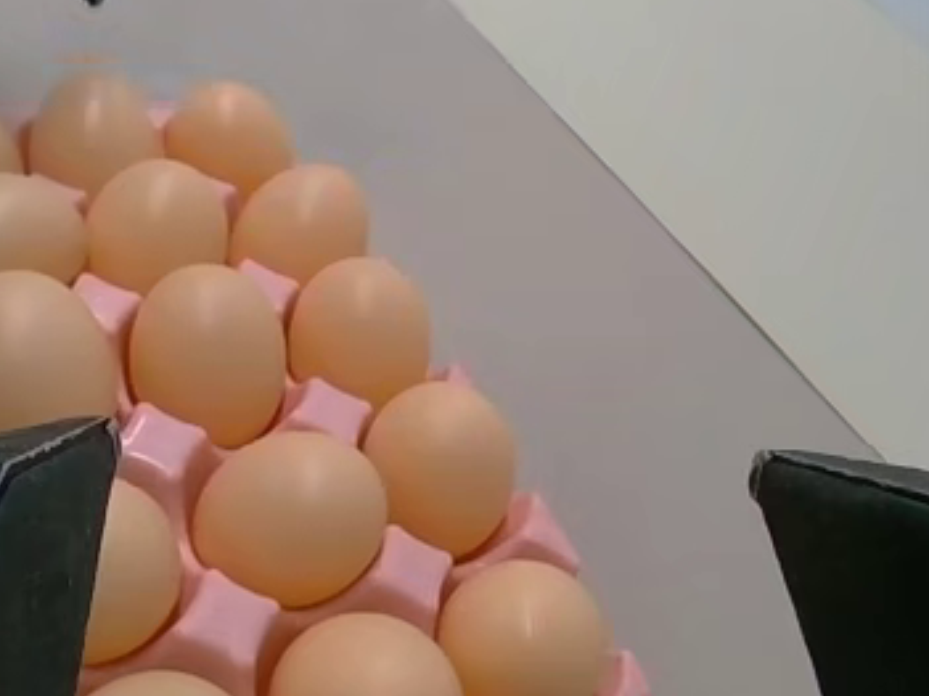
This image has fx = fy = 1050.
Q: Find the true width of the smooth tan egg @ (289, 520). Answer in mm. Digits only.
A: 40
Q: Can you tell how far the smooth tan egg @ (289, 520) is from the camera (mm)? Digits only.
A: 226
